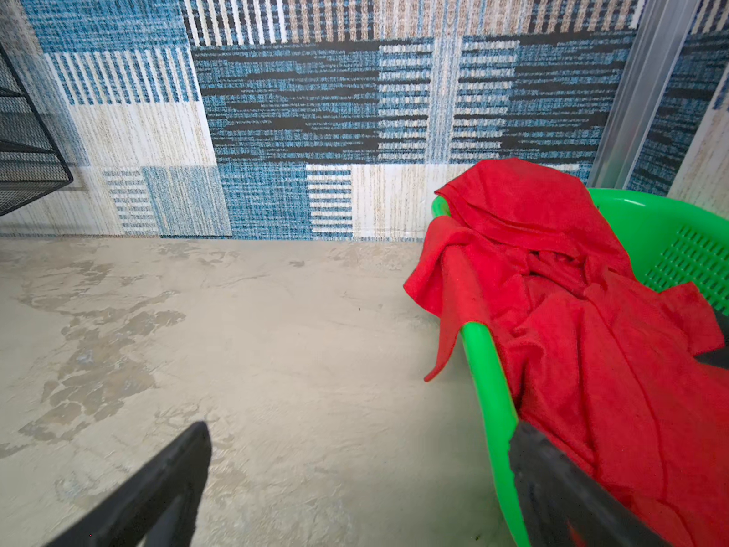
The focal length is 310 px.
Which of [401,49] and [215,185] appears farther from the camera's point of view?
[215,185]

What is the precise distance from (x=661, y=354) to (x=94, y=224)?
761mm

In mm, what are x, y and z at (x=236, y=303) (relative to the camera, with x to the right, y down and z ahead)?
(-149, 33, 357)

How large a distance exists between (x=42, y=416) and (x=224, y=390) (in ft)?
0.463

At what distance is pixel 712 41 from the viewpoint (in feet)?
0.979

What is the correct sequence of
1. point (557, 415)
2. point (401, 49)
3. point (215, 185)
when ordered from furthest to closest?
point (215, 185)
point (401, 49)
point (557, 415)

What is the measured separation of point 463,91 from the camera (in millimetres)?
402

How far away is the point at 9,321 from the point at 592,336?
56.0 centimetres

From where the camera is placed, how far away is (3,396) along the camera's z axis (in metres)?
0.258

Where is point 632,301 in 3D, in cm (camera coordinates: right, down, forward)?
(23.0, 2.2, 26.5)

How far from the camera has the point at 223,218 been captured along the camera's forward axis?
1.692 feet

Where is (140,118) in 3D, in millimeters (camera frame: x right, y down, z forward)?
(-335, -217, 452)

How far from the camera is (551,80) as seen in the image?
1.268 feet

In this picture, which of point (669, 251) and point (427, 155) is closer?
point (669, 251)

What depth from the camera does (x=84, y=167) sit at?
49.3 cm

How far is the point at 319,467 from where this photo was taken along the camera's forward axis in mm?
210

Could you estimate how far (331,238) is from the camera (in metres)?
0.518

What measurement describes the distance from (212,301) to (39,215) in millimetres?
449

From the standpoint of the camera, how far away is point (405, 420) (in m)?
0.237

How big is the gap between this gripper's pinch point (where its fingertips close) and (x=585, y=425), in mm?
139

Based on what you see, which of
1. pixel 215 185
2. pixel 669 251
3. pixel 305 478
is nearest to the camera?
pixel 305 478

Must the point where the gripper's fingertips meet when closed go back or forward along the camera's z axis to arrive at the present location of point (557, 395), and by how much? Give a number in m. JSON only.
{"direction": "forward", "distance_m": 0.071}

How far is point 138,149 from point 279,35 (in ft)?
0.917

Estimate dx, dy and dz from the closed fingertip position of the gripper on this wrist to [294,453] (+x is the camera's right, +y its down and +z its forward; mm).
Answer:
(-48, 70, 123)

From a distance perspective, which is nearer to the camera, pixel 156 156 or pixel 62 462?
pixel 62 462

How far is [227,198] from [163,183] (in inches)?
4.16

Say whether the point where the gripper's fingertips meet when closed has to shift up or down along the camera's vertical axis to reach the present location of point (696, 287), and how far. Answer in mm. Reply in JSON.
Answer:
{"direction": "up", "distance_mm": 38}
